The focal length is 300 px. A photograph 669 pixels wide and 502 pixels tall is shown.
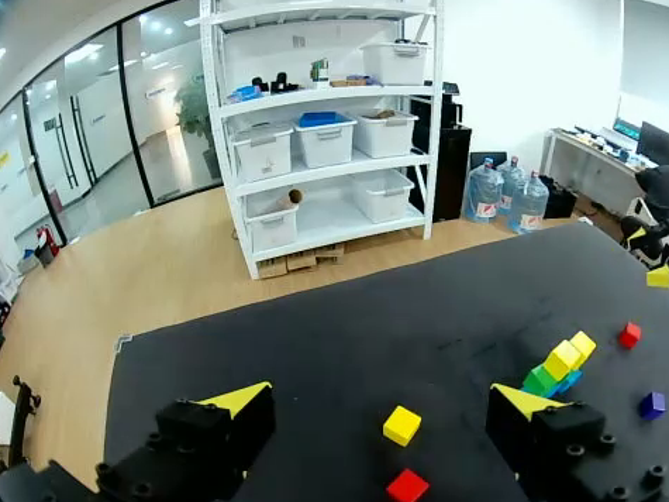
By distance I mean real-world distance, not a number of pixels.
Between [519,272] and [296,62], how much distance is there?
66.65 inches

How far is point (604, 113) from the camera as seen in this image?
1.899 m

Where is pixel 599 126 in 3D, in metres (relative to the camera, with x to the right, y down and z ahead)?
(2.677, -1.445, 1.975)

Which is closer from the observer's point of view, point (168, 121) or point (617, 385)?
point (617, 385)

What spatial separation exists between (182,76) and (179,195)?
1.293m

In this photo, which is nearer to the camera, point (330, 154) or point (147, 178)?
point (330, 154)

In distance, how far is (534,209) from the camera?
1.712 m

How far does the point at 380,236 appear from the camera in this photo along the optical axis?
1971 millimetres

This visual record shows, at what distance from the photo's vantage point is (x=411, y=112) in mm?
1807

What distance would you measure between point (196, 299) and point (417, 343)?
159.7cm

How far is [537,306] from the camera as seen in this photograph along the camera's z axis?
40.8 cm

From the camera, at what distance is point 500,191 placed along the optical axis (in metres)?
1.870

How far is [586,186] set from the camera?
7.663 feet

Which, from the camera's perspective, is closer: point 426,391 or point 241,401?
point 241,401

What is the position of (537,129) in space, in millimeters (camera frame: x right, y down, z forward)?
(1714, -1138, 2000)

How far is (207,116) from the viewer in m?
2.599

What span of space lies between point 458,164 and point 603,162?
197.7 centimetres

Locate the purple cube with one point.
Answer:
(652, 403)

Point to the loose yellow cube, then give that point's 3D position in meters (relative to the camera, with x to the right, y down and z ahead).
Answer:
(403, 423), at (0.068, 0.180, 0.265)
